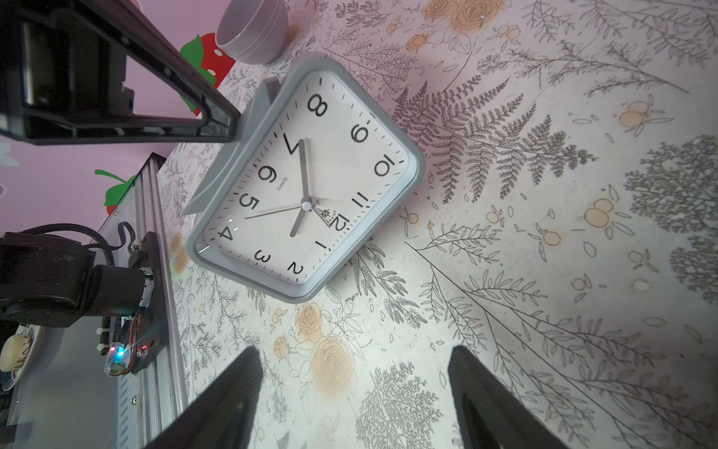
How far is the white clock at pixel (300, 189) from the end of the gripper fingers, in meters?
0.098 m.
